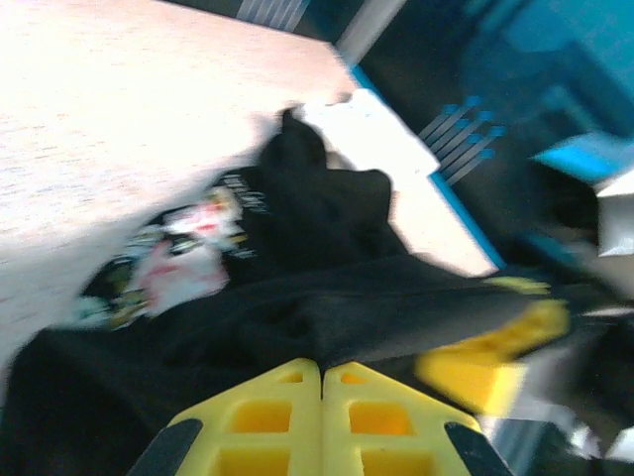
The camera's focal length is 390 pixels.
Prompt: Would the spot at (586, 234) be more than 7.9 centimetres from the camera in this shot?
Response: yes

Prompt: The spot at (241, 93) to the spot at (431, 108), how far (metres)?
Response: approx 0.406 metres

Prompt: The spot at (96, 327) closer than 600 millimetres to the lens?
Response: yes

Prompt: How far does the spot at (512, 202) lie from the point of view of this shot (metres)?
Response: That's 0.686 metres.

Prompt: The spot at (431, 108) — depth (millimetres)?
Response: The camera is 755 millimetres from the spot at (431, 108).

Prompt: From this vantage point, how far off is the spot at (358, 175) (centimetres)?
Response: I'd say 48.3 centimetres.

